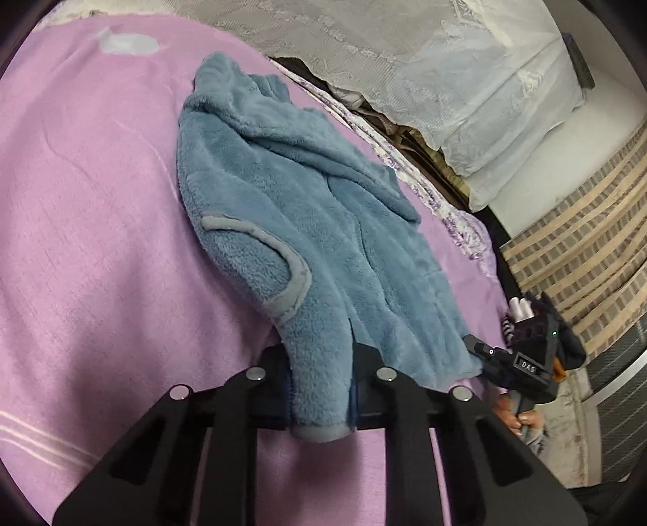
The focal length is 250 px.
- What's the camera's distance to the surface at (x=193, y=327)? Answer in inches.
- 3.8 in
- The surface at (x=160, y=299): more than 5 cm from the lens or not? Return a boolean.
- True
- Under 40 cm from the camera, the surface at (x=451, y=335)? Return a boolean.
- True
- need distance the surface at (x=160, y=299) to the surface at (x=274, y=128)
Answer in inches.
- 7.2 in
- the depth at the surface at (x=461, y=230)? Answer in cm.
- 65.5 cm
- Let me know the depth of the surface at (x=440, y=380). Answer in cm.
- 17.5 cm
